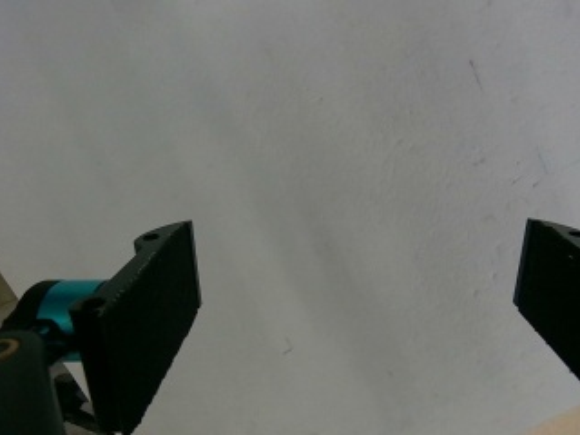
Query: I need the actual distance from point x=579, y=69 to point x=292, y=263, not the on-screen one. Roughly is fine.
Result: approximately 16 cm
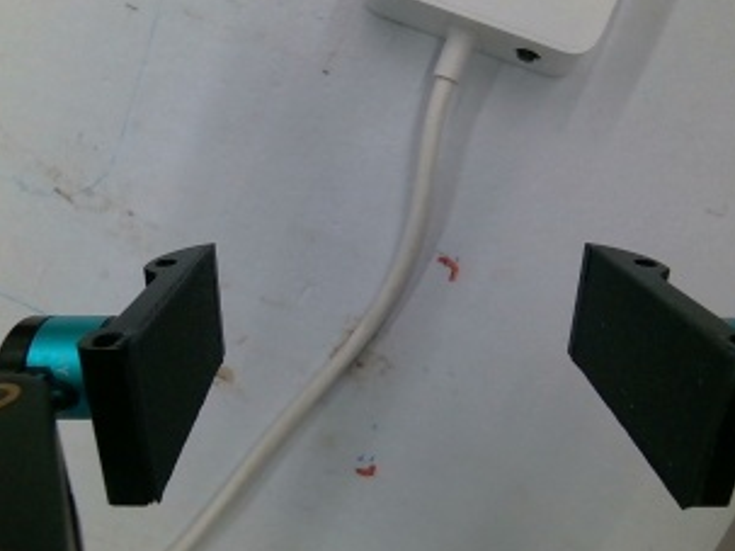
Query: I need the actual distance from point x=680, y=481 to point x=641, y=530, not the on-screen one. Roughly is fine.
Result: approximately 18 cm
